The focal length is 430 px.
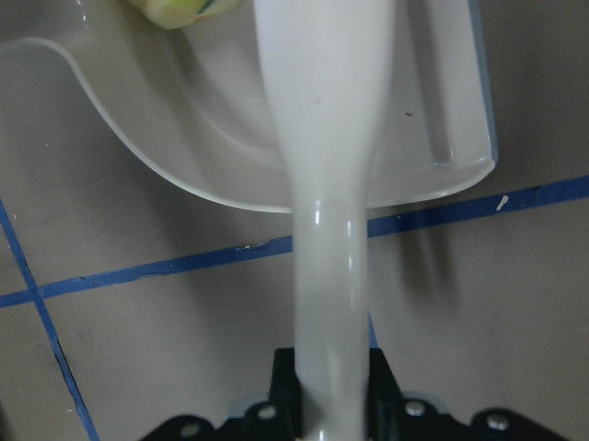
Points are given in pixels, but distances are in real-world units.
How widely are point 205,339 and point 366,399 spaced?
0.550ft

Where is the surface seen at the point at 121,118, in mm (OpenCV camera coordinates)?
(-80, -48, 196)

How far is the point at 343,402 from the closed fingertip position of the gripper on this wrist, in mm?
37

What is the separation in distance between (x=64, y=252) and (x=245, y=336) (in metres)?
0.142

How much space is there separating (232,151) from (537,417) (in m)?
0.221

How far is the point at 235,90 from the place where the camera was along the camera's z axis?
0.229 metres

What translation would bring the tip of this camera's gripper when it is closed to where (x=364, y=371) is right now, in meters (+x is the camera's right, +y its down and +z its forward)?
(0.009, -0.013, -0.032)

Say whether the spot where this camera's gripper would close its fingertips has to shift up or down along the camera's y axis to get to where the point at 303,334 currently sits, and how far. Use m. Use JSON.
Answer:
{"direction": "up", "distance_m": 0.025}

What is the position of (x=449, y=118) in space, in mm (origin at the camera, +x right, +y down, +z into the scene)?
(73, -49, 202)

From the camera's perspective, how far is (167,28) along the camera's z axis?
224 millimetres

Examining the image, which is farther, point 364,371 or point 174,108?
point 174,108

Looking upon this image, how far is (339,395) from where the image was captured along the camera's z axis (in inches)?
4.86

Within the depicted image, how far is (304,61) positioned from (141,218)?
192 millimetres

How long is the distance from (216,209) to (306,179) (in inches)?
5.61

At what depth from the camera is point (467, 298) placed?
8.85 inches

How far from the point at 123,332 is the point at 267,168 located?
16.7 cm

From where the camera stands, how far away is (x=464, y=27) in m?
0.191

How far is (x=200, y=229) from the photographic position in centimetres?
26.2

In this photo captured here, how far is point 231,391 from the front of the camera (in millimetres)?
287

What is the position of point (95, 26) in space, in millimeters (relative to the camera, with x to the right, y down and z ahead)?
(-93, -91, 197)

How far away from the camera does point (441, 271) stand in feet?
0.738

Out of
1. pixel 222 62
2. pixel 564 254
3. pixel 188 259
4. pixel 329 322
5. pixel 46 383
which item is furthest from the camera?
pixel 46 383

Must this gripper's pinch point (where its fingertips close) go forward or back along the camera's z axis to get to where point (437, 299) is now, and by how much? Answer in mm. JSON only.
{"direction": "forward", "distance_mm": 69}

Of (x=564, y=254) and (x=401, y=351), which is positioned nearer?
(x=564, y=254)

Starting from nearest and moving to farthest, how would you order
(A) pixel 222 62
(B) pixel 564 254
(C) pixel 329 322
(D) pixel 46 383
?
(C) pixel 329 322 → (B) pixel 564 254 → (A) pixel 222 62 → (D) pixel 46 383

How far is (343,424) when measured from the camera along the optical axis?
0.408 ft

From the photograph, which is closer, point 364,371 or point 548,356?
point 364,371
